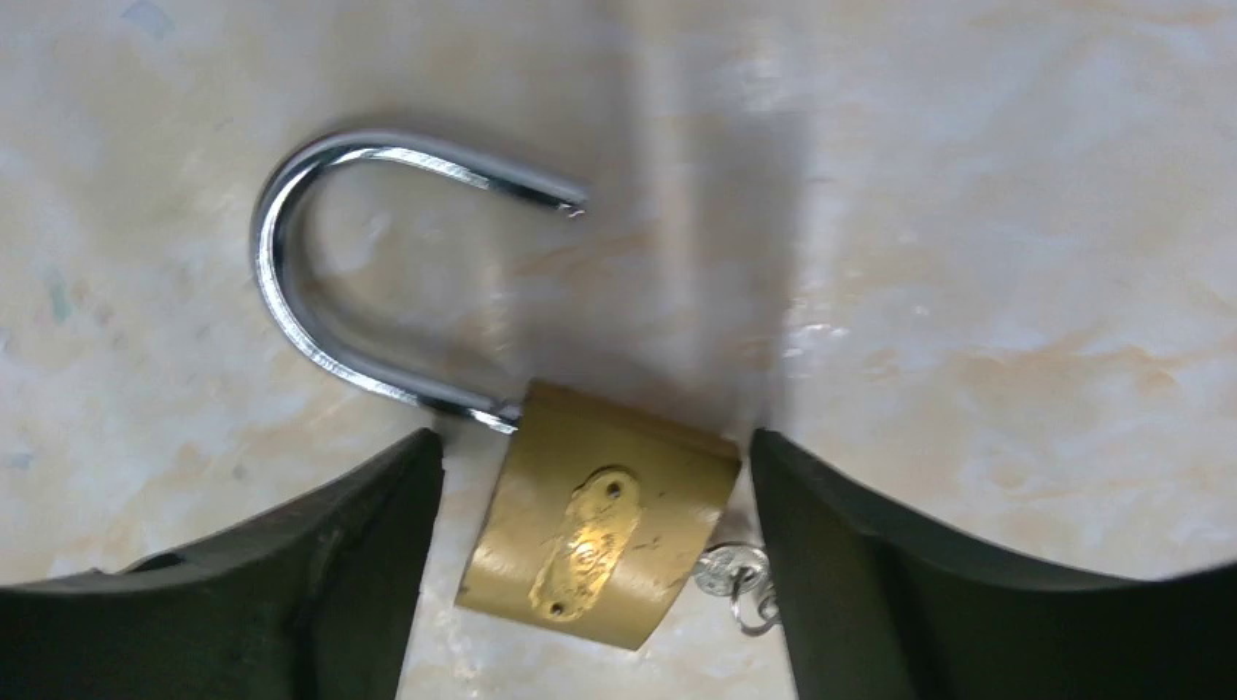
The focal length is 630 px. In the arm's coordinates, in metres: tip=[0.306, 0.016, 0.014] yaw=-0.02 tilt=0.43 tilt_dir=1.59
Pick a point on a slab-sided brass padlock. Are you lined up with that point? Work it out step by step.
Slab-sided brass padlock: at (616, 480)
Where the gripper would land: (602, 441)
Offset right in the picture ≈ 0.004 m
Offset up in the picture ≈ -0.002 m
Picture right, in the arm's axes = (cos(yaw), sin(yaw)) = (cos(-0.02), sin(-0.02)) = (1.000, -0.020)
Picture up, in the arm's axes = (-sin(yaw), cos(yaw)) = (0.020, 1.000)
Move = offset right × picture right + offset up × picture up = 0.004 × (1.000, -0.020) + (-0.002) × (0.020, 1.000) = (0.004, -0.002) m
New position = tip + move = (0.306, 0.016) + (0.004, -0.002) = (0.310, 0.014) m
Distance to move = √(0.004² + (-0.002)²) = 0.004 m
Lined up (within 0.02 m)? 0.004 < 0.02, so yes
